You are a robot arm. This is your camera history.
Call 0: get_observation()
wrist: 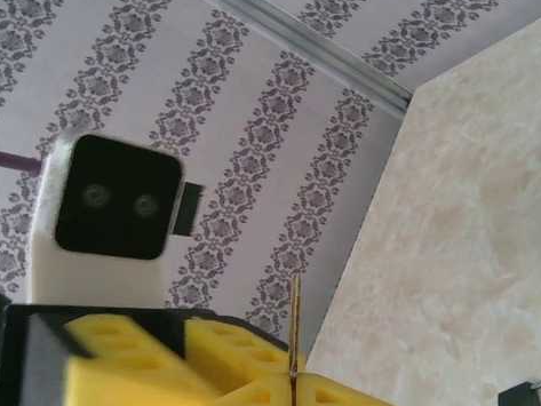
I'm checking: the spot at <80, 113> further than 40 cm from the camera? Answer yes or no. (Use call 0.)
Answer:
yes
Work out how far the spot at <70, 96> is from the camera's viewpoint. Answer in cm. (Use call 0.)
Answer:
71.4
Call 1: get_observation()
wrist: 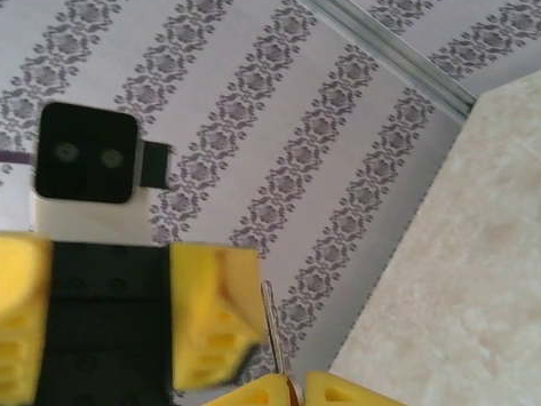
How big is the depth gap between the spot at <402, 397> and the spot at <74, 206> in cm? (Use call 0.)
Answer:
29.9
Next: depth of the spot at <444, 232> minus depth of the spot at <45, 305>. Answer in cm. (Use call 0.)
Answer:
37.9
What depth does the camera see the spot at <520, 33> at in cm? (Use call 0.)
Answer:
57.1
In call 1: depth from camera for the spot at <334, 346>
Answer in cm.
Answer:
78.1
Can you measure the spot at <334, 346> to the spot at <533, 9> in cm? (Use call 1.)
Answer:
59.3
